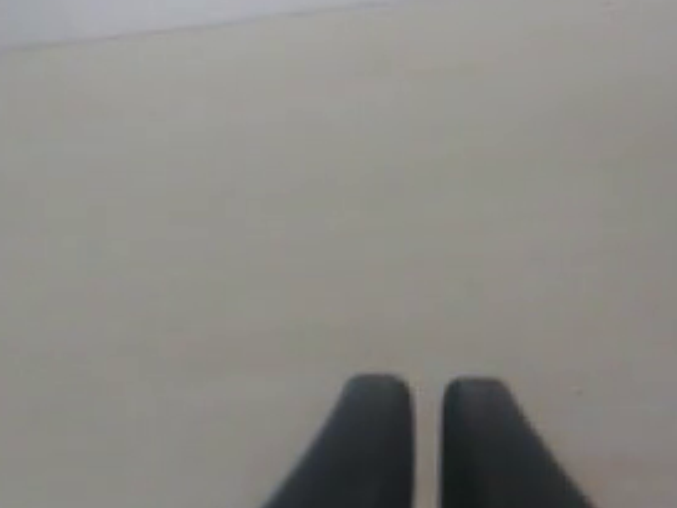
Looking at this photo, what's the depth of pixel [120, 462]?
That's 0.354 meters.

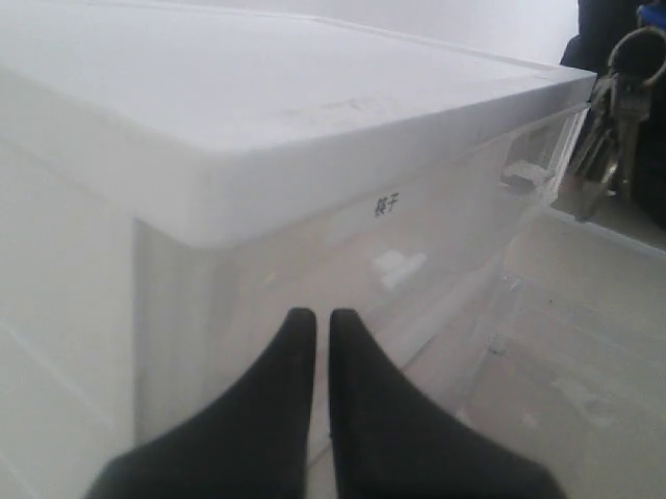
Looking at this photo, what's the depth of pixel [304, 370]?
That's 0.088 meters.

